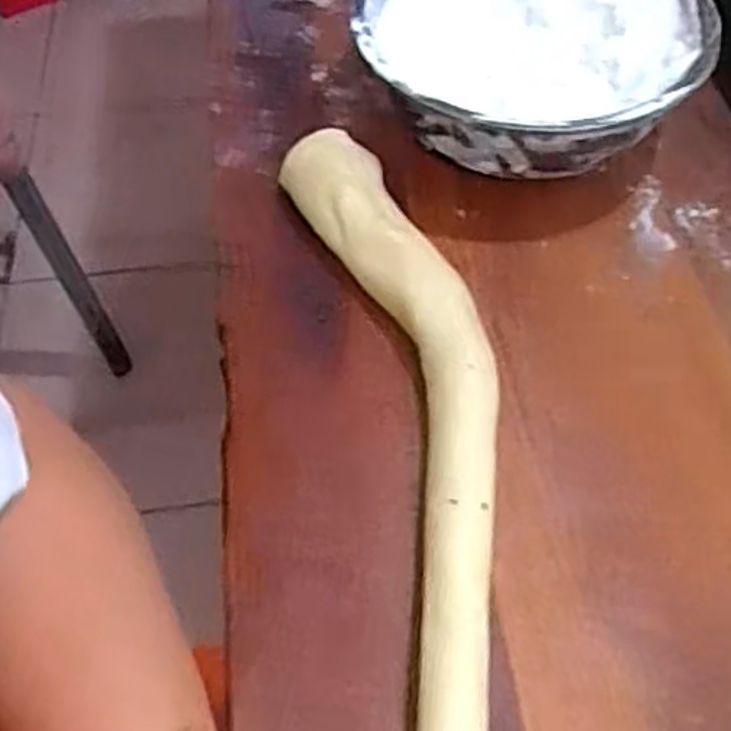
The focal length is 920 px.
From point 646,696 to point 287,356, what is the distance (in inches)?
9.38

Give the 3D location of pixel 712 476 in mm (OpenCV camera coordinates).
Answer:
(172, 53, 467)

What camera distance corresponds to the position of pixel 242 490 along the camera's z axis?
0.466 meters

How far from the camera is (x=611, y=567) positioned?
0.443 metres

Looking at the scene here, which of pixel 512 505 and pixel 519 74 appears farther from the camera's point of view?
pixel 519 74

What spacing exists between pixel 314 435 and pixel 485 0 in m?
0.325

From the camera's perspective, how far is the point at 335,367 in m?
0.505

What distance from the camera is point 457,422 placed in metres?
0.459

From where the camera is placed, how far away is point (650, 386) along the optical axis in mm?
497

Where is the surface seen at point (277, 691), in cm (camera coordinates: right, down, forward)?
(-3.7, 13.5, 41.1)

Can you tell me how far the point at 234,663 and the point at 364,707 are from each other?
5.9cm

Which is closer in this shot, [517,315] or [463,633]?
[463,633]

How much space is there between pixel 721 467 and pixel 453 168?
0.247 metres

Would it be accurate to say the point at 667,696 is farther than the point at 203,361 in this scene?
No

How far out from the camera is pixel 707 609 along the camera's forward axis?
0.430 metres

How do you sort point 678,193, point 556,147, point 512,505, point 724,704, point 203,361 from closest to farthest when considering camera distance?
point 724,704
point 512,505
point 556,147
point 678,193
point 203,361

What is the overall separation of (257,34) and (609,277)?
36.4 centimetres

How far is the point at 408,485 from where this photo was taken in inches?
18.18

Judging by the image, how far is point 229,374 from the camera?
0.510m

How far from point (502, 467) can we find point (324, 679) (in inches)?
5.17

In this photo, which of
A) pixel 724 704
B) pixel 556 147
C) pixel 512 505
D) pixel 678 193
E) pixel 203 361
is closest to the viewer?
pixel 724 704

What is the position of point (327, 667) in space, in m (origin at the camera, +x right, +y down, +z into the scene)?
(-0.017, 0.127, 0.415)

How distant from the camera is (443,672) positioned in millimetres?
410
